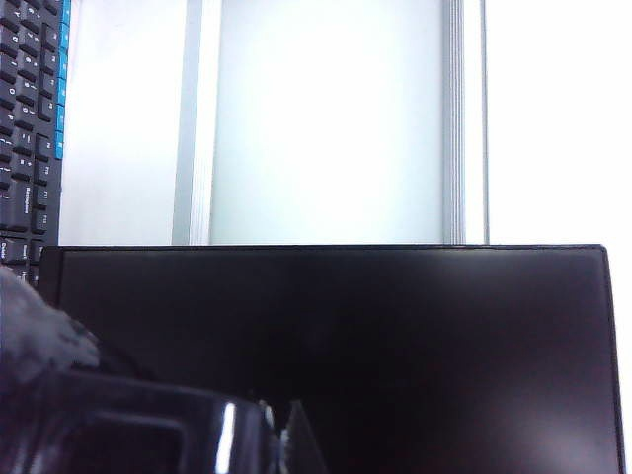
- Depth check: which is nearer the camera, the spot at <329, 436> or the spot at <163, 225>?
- In this photo, of the spot at <329, 436> and the spot at <163, 225>, the one closer to the camera is the spot at <329, 436>.
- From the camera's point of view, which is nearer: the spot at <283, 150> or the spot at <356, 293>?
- Between the spot at <283, 150> and the spot at <356, 293>, the lens is nearest to the spot at <356, 293>.
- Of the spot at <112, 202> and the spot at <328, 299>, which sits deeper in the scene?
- Out of the spot at <112, 202> and the spot at <328, 299>, the one further from the camera is the spot at <112, 202>.
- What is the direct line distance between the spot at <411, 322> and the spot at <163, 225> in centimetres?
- The 3D distance between the spot at <411, 322> and the spot at <163, 225> comes to 30.1cm.
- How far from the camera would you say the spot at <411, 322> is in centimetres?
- The spot at <411, 322> lies at roughly 23.7cm from the camera.
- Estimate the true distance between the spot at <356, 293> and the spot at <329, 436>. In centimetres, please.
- The direct distance between the spot at <356, 293> and the spot at <329, 436> works out to 7.5cm.
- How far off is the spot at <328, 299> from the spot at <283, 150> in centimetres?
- The segment joining the spot at <283, 150> and the spot at <328, 299> has a length of 25.6cm.
